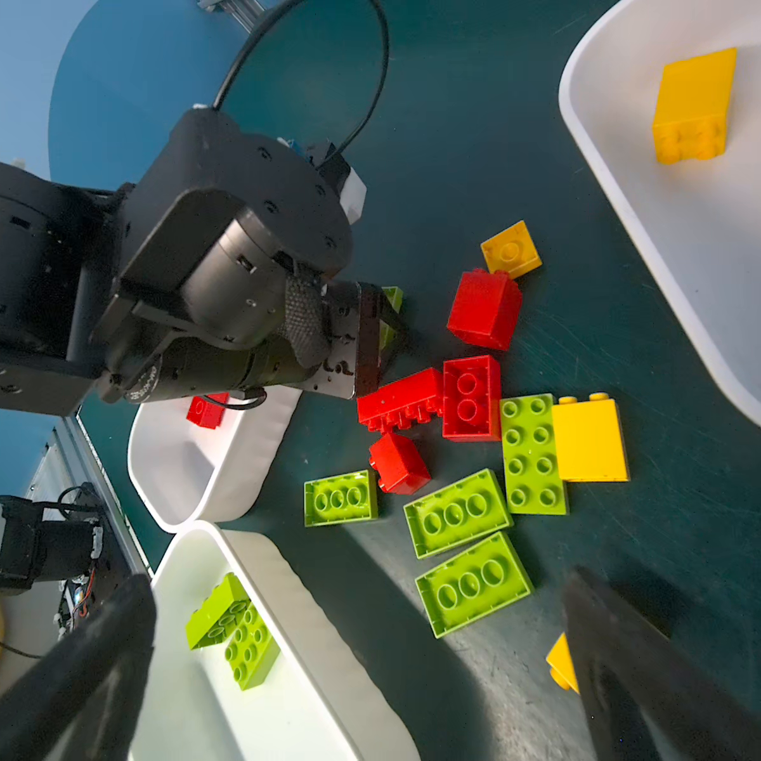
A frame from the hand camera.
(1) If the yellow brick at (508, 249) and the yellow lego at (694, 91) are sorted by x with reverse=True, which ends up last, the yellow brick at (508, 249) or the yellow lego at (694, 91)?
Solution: the yellow brick
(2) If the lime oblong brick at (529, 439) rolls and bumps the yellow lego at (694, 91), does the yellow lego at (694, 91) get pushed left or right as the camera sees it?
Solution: right
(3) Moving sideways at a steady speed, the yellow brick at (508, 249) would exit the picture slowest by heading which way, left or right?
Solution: left
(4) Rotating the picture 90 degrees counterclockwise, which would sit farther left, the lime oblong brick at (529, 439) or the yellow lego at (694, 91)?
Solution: the yellow lego
